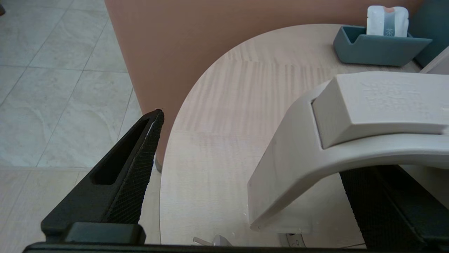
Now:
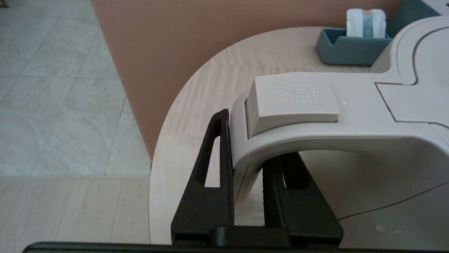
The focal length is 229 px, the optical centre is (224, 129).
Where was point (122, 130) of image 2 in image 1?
[128, 124]
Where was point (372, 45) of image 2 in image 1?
[394, 44]
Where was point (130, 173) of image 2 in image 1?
hidden
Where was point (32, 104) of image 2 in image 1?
[39, 95]
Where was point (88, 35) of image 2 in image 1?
[96, 27]
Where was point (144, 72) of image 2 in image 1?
[153, 66]
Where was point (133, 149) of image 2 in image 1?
hidden
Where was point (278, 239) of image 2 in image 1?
on the gripper
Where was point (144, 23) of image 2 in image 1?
[155, 16]
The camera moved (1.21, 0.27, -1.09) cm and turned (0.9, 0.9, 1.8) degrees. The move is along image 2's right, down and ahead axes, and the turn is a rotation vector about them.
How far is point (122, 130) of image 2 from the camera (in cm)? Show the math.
Match in image 1: (128, 124)
Lens distortion: small
Without the rotation = (128, 124) rotated by (-0.9, -0.9, -1.8) degrees = (124, 131)
Disparity in x = 124 − 122 = 2 px, too small to triangulate
Depth by eye ≈ 116.9 cm
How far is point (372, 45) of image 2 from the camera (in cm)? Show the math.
Match in image 1: (394, 44)
Lens distortion: small
Without the rotation = (394, 44) rotated by (-0.9, -0.9, -1.8) degrees = (385, 44)
Disparity in x = 385 − 372 = 13 px
Pixels from centre = 385 − 224 = 161 px
Depth = (focal length × move right − pixels from centre × move ahead) ÷ disparity = (229 × 1.21 − 161 × (-1.09)) ÷ 13 = (277.09 − (-175.49)) ÷ 13 = 452.58 ÷ 13 = 34.8 cm
